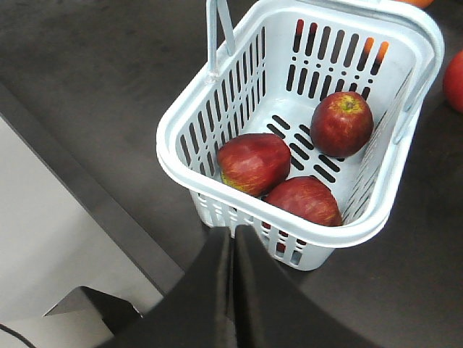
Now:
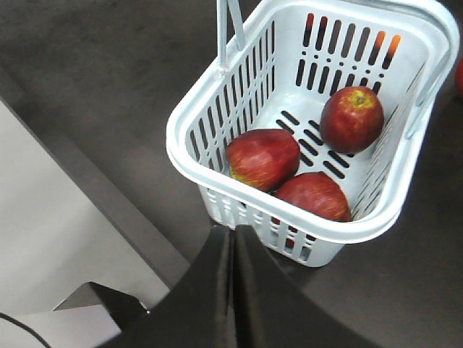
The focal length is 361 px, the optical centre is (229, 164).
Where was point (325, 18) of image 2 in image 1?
[314, 24]
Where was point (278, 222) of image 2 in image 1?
[269, 227]
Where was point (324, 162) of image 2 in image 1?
[315, 166]
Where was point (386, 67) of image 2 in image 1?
[375, 73]
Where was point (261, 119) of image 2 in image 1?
[252, 124]
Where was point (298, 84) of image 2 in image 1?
[288, 89]
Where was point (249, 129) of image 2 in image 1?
[240, 133]
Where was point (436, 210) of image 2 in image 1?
[425, 213]
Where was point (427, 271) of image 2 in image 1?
[416, 274]
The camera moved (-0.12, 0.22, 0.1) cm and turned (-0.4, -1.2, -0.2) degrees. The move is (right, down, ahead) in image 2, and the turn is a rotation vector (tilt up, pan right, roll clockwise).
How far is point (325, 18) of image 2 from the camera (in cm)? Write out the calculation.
Same point in image 1: (314, 24)
Lens distortion: small
With the camera's turn undone = (314, 24) rotated by (0.4, 1.2, 0.2) degrees = (323, 21)
Disparity in y = 21 - 18 = 3 px, too small to triangulate
Depth ≈ 40.4 cm
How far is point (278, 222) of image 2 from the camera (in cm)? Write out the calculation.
Same point in image 1: (269, 227)
Lens distortion: small
With the camera's turn undone = (269, 227) rotated by (0.4, 1.2, 0.2) degrees = (276, 225)
Disparity in y = 225 - 222 = 3 px, too small to triangulate
Depth ≈ 32.2 cm
